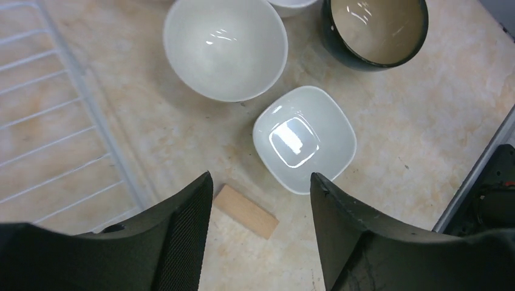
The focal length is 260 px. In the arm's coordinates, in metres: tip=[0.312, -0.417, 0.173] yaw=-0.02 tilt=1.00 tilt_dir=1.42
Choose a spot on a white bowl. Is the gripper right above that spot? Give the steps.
White bowl: pixel (305, 136)
Going straight down, the gripper lands at: (233, 177)
Gap right in the picture ≈ 0.087 m
Gap up in the picture ≈ 0.051 m
Picture right, in the arm's axes = (cos(yaw), sin(yaw)) = (cos(-0.02), sin(-0.02)) = (1.000, -0.020)
Picture up, in the arm's axes = (-sin(yaw), cos(yaw)) = (0.020, 1.000)
Move = gap right × picture right + gap up × picture up = 0.087 × (1.000, -0.020) + 0.051 × (0.020, 1.000) = (0.088, 0.049) m
Target = tip + move = (0.312, -0.417) + (0.088, 0.049) = (0.400, -0.368) m
Length of the move = √(0.088² + 0.049²) = 0.101 m
Lined up (within 0.02 m)? 0.101 ≥ 0.02, so no
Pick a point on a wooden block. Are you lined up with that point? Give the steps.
Wooden block: pixel (231, 202)
Going straight down, the gripper lands at: (233, 177)
Gap right in the picture ≈ -0.003 m
Gap up in the picture ≈ -0.027 m
Picture right, in the arm's axes = (cos(yaw), sin(yaw)) = (cos(-0.02), sin(-0.02)) = (1.000, -0.020)
Picture up, in the arm's axes = (-sin(yaw), cos(yaw)) = (0.020, 1.000)
Move = gap right × picture right + gap up × picture up = -0.003 × (1.000, -0.020) + (-0.027) × (0.020, 1.000) = (-0.004, -0.027) m
Target = tip + move = (0.312, -0.417) + (-0.004, -0.027) = (0.308, -0.444) m
Length of the move = √((-0.004)² + (-0.027)²) = 0.027 m
Lined up (within 0.02 m)? 0.027 ≥ 0.02, so no
